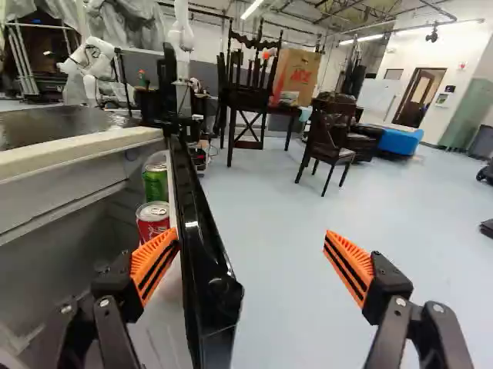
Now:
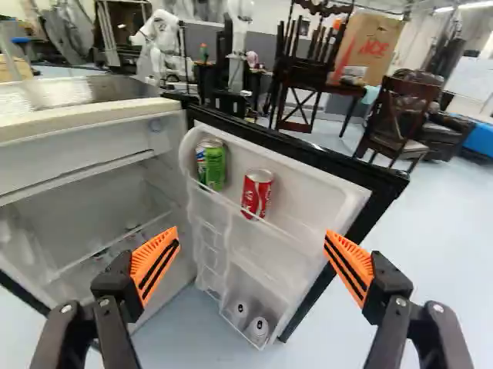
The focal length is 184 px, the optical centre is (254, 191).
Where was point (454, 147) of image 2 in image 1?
[372, 150]
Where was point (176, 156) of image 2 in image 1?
hidden
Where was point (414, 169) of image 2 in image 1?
[348, 171]
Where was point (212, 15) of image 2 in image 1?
[147, 43]
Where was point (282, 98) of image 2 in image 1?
[232, 120]
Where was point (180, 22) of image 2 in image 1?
[117, 50]
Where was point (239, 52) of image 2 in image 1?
[184, 79]
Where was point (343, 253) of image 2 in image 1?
on the gripper
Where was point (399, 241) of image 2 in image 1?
[351, 232]
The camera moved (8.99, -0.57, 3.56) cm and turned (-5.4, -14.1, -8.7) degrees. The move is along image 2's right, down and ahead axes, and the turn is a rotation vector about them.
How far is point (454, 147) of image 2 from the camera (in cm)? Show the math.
Same point in image 1: (372, 150)
Lens distortion: small
Corrected for the turn = (372, 150) rotated by (5.4, 14.1, 8.7) degrees = (462, 147)
Disparity in x = 462 − 454 = 8 px, too small to triangulate
Estimated depth ≈ 234.0 cm
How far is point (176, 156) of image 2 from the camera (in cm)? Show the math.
Same point in image 1: hidden, so can't triangulate
Estimated depth ≈ 55.7 cm
